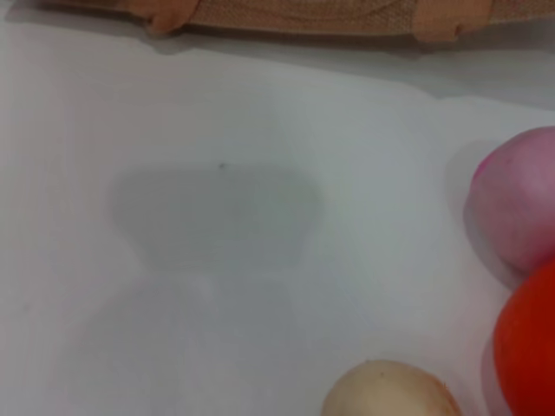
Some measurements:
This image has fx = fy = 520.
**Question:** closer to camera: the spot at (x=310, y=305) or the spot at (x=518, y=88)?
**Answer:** spot at (x=310, y=305)

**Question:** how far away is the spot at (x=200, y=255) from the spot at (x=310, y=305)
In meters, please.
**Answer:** 0.055

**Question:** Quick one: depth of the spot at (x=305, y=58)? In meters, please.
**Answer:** 0.306

